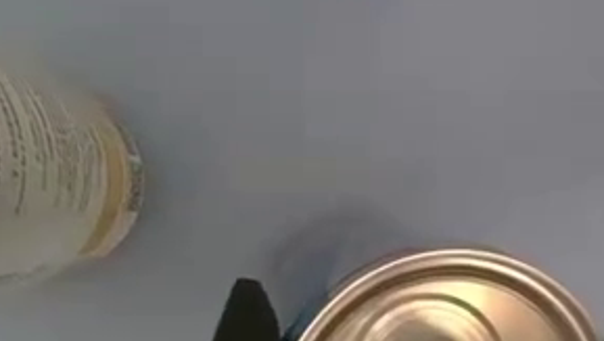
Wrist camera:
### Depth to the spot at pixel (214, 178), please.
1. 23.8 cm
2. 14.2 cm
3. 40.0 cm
1

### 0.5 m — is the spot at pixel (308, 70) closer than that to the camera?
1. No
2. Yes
2

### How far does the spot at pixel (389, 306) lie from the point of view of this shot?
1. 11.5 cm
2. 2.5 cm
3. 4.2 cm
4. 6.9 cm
1

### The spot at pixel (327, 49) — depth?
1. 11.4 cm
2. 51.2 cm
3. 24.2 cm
3

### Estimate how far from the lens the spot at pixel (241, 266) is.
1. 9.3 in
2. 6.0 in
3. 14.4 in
1

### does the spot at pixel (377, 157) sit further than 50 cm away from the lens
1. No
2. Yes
1

